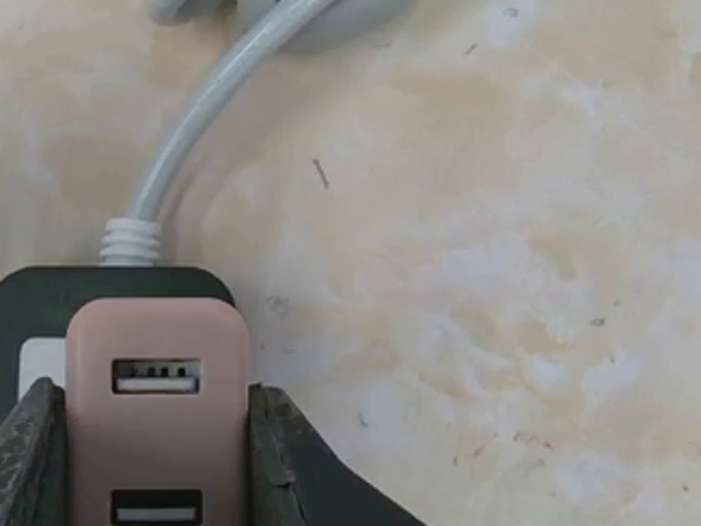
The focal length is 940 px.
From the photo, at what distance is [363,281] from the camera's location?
204 mm

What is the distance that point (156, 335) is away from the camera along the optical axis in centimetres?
12.5

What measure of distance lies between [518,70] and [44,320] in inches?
4.55

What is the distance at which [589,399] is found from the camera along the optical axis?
0.204 metres

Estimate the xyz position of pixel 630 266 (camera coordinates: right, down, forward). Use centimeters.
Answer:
(5.8, 0.1, 20.8)

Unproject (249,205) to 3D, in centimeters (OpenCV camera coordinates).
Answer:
(-2.3, -1.3, 20.5)

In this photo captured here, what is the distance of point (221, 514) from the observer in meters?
0.127

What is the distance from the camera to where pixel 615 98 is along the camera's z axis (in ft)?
0.699

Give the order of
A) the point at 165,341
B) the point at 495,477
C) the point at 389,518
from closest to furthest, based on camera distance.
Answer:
the point at 389,518
the point at 165,341
the point at 495,477

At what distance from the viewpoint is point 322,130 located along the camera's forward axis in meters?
0.208

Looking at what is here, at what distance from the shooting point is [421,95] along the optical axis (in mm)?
211

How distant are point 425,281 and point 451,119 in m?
0.036

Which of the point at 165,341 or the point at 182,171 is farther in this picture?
the point at 182,171

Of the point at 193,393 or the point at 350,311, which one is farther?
the point at 350,311

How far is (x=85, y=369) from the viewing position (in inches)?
4.88

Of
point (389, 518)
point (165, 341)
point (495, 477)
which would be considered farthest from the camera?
point (495, 477)

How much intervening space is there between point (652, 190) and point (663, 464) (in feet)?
0.188

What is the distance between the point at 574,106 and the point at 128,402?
129mm

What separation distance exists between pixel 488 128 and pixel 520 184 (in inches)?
0.55

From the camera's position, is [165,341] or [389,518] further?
[165,341]

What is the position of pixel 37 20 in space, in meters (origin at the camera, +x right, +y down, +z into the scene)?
(-0.072, -0.056, 0.208)

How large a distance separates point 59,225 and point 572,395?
0.116 metres

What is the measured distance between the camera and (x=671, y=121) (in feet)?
0.699
